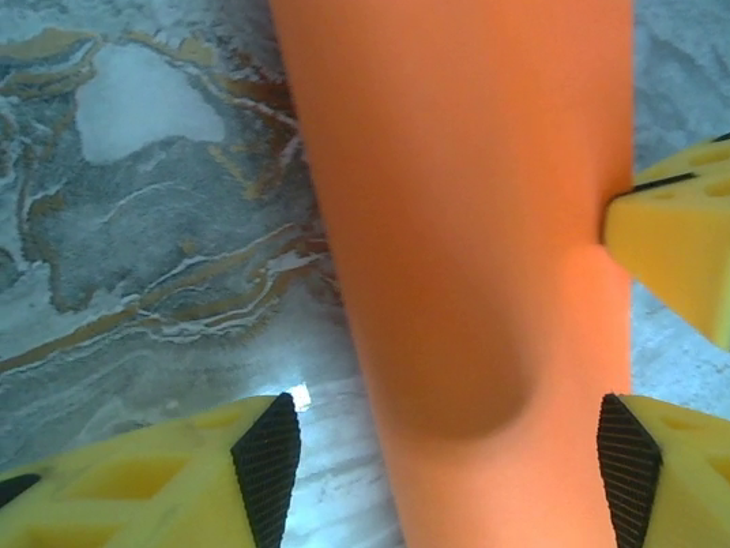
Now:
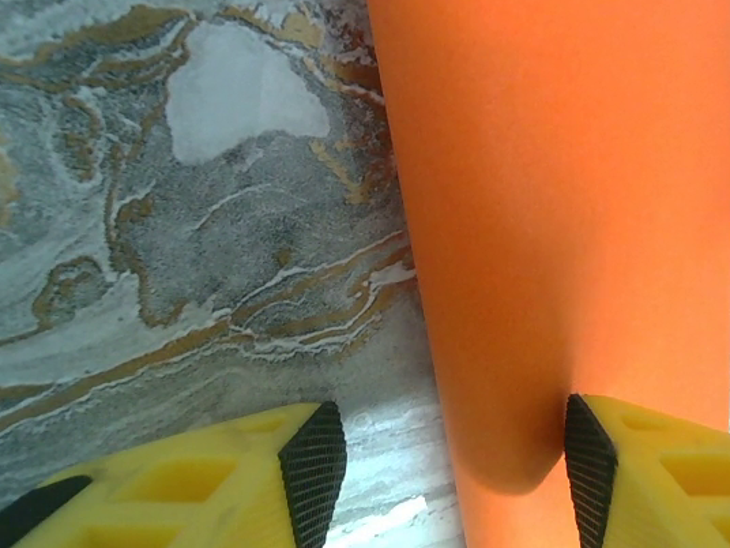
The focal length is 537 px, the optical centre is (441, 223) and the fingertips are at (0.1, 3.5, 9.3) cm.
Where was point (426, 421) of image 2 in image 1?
[328, 398]
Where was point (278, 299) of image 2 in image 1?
[183, 285]
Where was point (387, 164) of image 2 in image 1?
[277, 165]
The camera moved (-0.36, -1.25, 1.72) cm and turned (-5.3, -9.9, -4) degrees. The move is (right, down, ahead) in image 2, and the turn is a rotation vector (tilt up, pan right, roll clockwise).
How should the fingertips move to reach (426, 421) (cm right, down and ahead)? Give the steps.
Same point in image 1: (328, 398)
Lens distortion: small
With the camera's turn undone = (328, 398) rotated by (5.3, 9.9, 4) degrees = (414, 337)
Parallax in y = 337 − 421 = -84 px
Pixels from centre = 337 − 223 = 114 px
Depth = (focal length × move down − pixels from centre × move ahead) ÷ parallax = (537 × (-1.25) − 114 × 1.72) ÷ (-84) = (-671.25 − 196.08) ÷ (-84) = -867.33 ÷ (-84) = 10.3 cm
Right of the camera = (x − centre x) × depth ÷ focal length = (426 − 441) × 10.3 ÷ 537 = -0.3 cm
Down from the camera = (y − centre y) × depth ÷ focal length = (421 − 223) × 10.3 ÷ 537 = 3.8 cm
Offset = (right, down, depth) − fingertips = (-0.3, 3.8, 10.3) − (0.1, 3.5, 9.3) = (-0.4, 0.3, 1.0) cm
If I closed now, would that point be between the fingertips? maybe
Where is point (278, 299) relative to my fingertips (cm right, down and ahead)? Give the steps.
Same point in image 1: (183, 285)
Lens distortion: small
With the camera's turn undone = (183, 285) rotated by (5.3, 9.9, 4) degrees = (289, 219)
Parallax in y = 219 − 299 = -80 px
Pixels from centre = 219 − 223 = -4 px
Depth = (focal length × move down − pixels from centre × move ahead) ÷ parallax = (537 × (-1.25) − (-4) × 1.72) ÷ (-80) = (-671.25 − (-6.88)) ÷ (-80) = -664.37 ÷ (-80) = 8.3 cm
Right of the camera = (x − centre x) × depth ÷ focal length = (278 − 441) × 8.3 ÷ 537 = -2.5 cm
Down from the camera = (y − centre y) × depth ÷ focal length = (299 − 223) × 8.3 ÷ 537 = 1.2 cm
Offset = (right, down, depth) − fingertips = (-2.5, 1.2, 8.3) − (0.1, 3.5, 9.3) = (-2.6, -2.3, -1.0) cm
If I closed now, would that point be between the fingertips? no
